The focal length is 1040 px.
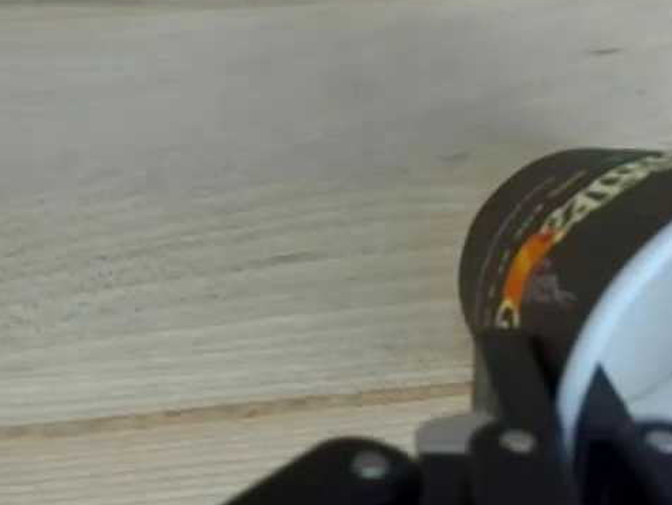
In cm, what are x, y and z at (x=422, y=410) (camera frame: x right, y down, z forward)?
(2.3, 4.3, 28.0)

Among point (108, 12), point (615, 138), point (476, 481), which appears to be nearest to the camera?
point (476, 481)

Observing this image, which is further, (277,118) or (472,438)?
(277,118)

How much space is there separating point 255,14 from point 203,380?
93 millimetres

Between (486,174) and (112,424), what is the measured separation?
116mm

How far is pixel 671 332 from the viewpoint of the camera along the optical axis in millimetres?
250

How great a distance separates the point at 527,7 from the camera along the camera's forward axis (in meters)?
0.256

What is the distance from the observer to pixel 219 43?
0.816 ft

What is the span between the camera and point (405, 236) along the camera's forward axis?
26.7cm

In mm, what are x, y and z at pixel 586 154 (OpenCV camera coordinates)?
(54, -21, 225)

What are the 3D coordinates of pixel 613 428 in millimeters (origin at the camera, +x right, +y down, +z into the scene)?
(36, 23, 134)

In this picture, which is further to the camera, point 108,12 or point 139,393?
point 139,393

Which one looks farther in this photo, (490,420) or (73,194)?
(73,194)

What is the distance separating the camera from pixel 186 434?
273 millimetres

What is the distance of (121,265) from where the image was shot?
0.852 ft

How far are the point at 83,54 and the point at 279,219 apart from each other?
0.061 metres

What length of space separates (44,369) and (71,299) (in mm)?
20

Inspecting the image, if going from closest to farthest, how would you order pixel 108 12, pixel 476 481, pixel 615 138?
pixel 476 481 < pixel 108 12 < pixel 615 138

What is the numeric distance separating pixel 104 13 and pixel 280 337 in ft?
0.296

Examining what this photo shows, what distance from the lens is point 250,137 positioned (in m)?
0.255

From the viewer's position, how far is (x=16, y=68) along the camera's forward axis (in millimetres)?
245

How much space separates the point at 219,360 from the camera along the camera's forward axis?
269 mm

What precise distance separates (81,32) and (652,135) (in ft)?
0.471
